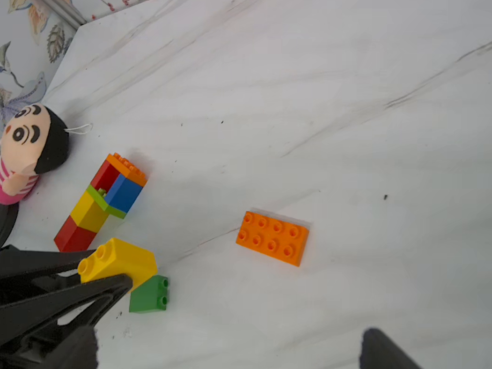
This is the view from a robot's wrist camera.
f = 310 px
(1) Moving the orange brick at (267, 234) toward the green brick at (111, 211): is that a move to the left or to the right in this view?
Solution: left
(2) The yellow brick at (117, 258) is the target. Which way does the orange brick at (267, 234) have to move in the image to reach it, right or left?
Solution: left
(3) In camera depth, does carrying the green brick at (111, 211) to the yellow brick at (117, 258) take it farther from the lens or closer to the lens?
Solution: closer
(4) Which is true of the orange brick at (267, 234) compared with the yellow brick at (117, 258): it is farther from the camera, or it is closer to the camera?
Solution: farther
